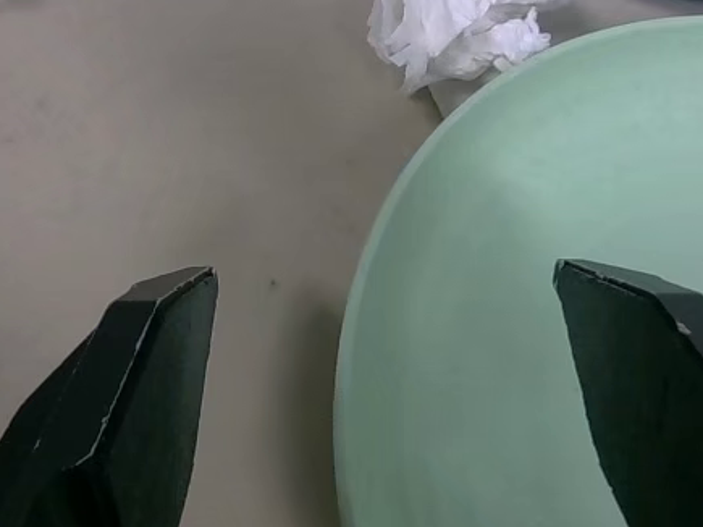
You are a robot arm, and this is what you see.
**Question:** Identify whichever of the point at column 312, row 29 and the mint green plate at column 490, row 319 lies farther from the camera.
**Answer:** That would be the point at column 312, row 29.

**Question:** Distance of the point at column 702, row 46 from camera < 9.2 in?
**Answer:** yes

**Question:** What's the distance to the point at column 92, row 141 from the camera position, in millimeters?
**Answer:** The camera is 147 mm from the point at column 92, row 141.

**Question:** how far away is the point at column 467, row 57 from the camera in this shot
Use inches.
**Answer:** About 5.7 in from the camera.

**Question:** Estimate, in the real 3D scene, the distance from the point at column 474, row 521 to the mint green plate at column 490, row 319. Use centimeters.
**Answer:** Straight line: 3.8 cm.

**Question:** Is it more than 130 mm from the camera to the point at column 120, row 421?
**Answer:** no

